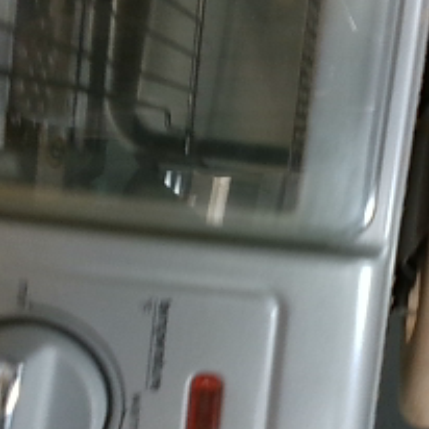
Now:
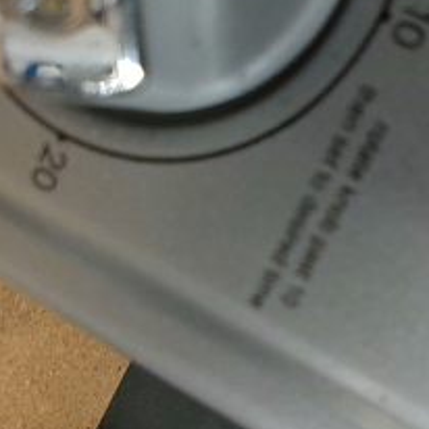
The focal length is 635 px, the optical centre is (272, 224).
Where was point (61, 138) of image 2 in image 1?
out of view
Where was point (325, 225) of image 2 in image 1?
out of view
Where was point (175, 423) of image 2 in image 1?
out of view
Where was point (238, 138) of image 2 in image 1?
out of view
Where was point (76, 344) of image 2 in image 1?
out of view
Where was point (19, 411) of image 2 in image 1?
out of view
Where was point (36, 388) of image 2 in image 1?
out of view
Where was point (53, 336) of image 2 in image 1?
out of view
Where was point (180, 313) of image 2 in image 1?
out of view
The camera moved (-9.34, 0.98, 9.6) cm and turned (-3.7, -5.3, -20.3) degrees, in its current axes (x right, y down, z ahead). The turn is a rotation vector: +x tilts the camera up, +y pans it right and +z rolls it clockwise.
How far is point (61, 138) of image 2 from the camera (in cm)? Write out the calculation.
Same point in image 1: out of view, so can't triangulate
Estimated depth ≈ 6.0 cm
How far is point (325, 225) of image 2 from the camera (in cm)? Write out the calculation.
Same point in image 1: out of view, so can't triangulate
Estimated depth ≈ 5.5 cm
